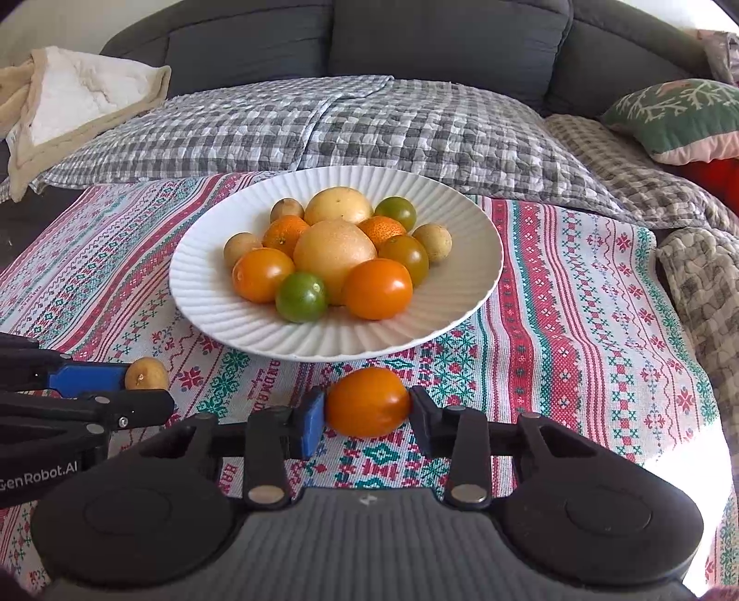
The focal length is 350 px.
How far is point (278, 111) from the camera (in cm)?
38.0
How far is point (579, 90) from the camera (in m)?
0.544
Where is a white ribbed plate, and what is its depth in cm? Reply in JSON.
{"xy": [455, 289], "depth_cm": 18.3}
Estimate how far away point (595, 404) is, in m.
0.156
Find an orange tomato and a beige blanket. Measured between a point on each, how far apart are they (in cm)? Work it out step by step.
Orange tomato: at (368, 403), depth ≈ 14.3 cm
Beige blanket: at (109, 96), depth ≈ 72.8 cm
Offset in the image plane ≈ 115.7 cm
Depth offset = 72.8 - 14.3 = 58.5 cm
Total distance = √(offset in the image plane² + depth offset²) = √(115.7² + 58.5²) = 129.6 cm
